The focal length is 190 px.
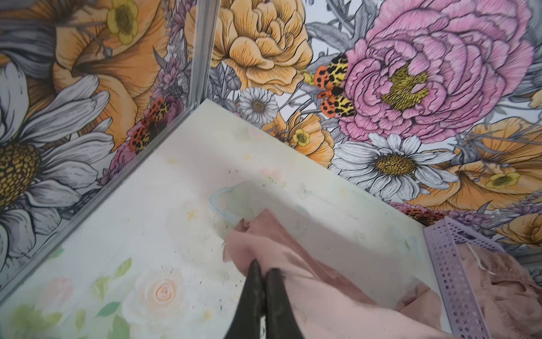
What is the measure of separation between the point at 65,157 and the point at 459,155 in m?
0.853

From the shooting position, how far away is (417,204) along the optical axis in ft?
2.134

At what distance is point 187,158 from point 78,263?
260 mm

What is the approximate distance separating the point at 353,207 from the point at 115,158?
2.121 feet

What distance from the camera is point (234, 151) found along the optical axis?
54.4 centimetres

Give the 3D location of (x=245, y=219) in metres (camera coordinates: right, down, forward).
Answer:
(-0.044, 0.123, 0.443)

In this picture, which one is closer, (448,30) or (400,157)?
(448,30)

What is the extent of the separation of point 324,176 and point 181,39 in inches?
20.86

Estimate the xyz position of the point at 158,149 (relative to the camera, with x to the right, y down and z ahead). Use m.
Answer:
(-0.255, -0.031, 0.461)

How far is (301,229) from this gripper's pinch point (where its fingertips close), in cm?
42.2

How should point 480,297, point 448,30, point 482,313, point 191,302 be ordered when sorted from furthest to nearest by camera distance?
point 480,297, point 482,313, point 448,30, point 191,302

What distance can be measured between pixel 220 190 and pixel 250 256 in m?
0.372

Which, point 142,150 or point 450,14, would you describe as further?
point 142,150

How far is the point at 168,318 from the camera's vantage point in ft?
1.018

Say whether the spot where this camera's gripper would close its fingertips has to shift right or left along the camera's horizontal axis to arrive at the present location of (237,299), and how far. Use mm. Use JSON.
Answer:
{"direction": "left", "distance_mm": 50}

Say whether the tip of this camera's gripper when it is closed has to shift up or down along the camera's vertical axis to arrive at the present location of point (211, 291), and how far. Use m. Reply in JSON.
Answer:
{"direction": "down", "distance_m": 0.170}

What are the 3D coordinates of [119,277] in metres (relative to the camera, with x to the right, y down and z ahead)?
(-0.239, 0.178, 0.315)

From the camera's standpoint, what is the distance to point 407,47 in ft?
1.294

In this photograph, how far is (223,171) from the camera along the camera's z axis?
1.626 feet

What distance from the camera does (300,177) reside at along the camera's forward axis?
584 mm

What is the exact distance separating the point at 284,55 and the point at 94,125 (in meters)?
0.419

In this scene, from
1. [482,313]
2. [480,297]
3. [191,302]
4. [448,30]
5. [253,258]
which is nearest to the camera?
[253,258]

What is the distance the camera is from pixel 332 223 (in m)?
0.534

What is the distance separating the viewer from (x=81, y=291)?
29.1 cm

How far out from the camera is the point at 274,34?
455mm

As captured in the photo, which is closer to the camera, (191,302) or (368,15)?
(191,302)

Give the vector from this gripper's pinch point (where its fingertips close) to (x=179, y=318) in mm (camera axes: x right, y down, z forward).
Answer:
(-138, 189, 221)
